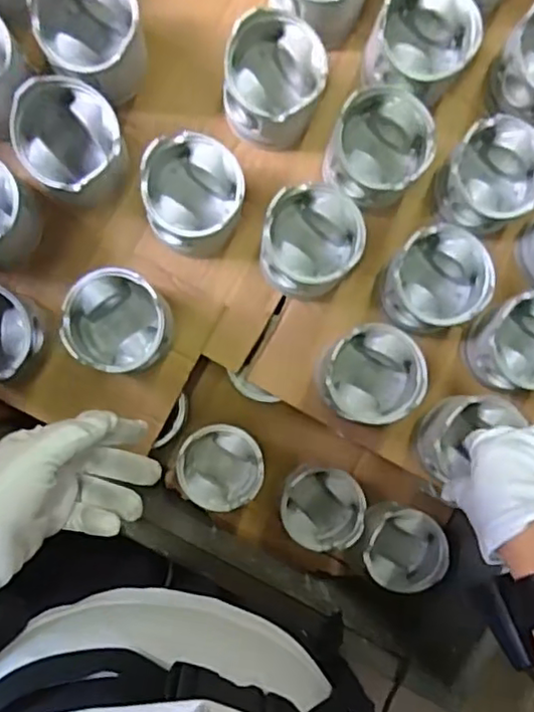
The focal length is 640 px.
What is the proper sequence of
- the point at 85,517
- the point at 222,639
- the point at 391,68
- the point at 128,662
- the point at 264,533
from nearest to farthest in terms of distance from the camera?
1. the point at 128,662
2. the point at 222,639
3. the point at 85,517
4. the point at 391,68
5. the point at 264,533

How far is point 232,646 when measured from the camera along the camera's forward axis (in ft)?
1.260

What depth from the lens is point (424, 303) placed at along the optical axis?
0.617 m

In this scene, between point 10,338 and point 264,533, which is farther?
point 264,533

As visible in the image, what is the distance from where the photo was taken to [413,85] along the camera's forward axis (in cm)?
63.9

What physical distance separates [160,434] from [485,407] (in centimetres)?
32.5

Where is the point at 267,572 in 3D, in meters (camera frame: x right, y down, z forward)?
(-0.001, 0.226, 0.642)

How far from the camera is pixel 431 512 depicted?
2.385 feet

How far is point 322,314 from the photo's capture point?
67.5 cm

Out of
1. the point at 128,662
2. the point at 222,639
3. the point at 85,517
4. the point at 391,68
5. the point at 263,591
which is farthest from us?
the point at 391,68

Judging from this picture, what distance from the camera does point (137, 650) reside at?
357 millimetres

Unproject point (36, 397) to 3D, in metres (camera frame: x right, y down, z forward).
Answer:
(-0.239, 0.046, 0.661)

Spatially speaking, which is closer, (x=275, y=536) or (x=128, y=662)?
(x=128, y=662)

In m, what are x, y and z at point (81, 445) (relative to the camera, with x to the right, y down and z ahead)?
(-0.121, 0.060, 0.414)

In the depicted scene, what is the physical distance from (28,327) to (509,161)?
1.582ft

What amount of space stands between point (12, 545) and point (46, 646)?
0.065m

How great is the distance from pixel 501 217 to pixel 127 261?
1.211 feet

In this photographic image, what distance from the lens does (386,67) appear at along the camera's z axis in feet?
2.097

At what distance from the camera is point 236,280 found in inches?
26.55

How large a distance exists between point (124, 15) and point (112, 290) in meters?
0.236

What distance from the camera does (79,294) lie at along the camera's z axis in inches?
23.20

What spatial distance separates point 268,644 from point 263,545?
1.131ft

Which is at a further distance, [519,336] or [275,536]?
[275,536]
